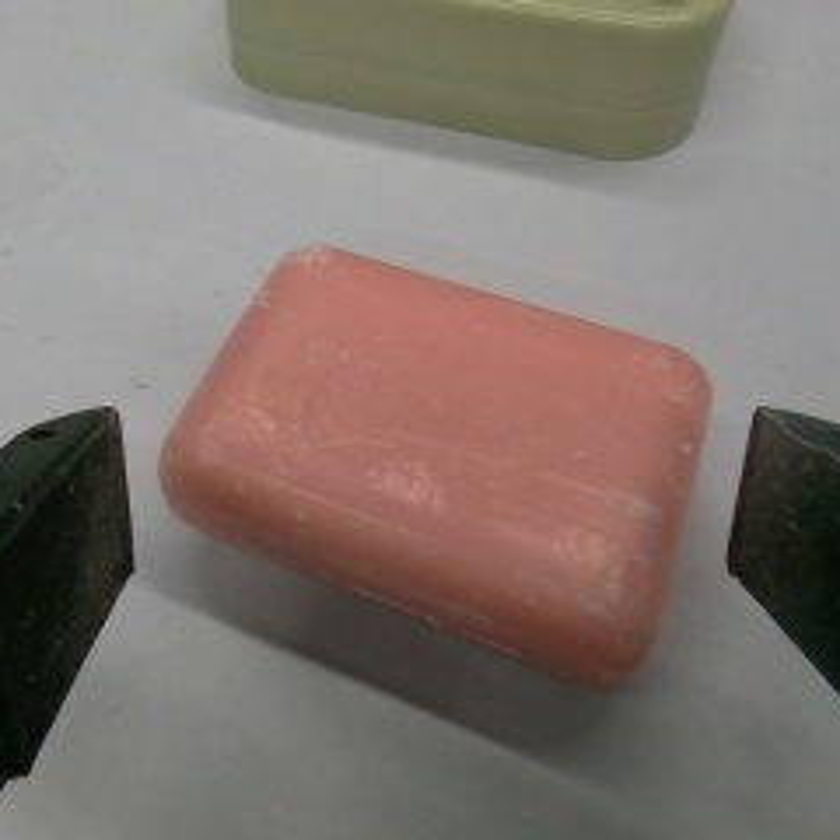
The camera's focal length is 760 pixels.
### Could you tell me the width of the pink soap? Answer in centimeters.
7.5

